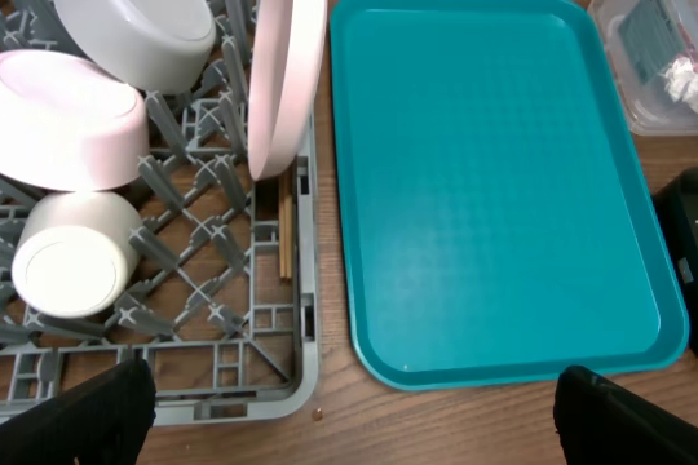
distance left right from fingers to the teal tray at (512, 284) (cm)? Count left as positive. -14.1
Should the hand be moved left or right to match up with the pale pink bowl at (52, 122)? left
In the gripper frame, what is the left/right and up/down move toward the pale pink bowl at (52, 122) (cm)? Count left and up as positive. (19.1, 2.0)
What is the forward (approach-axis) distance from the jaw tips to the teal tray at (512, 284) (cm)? 24.9
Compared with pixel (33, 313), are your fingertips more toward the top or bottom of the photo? bottom
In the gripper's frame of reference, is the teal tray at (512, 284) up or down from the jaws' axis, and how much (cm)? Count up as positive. -13.6
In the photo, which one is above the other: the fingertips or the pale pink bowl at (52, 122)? the pale pink bowl at (52, 122)
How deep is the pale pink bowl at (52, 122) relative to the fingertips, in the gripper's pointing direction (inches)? 7.7
